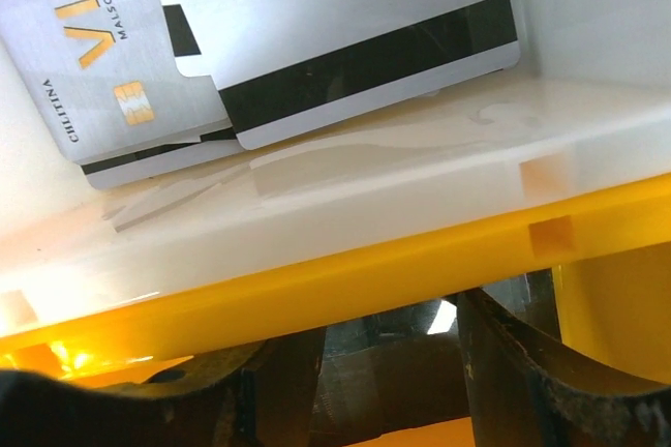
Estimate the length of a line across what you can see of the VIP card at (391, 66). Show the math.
Real size: about 9.4 cm
Edges: (177, 66), (510, 66)
Apparent size = 510 - 177 = 333 px
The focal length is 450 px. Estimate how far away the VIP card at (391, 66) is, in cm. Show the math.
Depth = focal length * real size / apparent size = 450 * 9.4 / 333 = 12.7 cm
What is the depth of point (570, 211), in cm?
6.9
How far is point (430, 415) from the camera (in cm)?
17.4
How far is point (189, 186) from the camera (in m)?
0.120
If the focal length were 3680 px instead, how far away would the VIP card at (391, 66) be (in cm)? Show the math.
Depth = focal length * real size / apparent size = 3680 * 9.4 / 333 = 103.9 cm
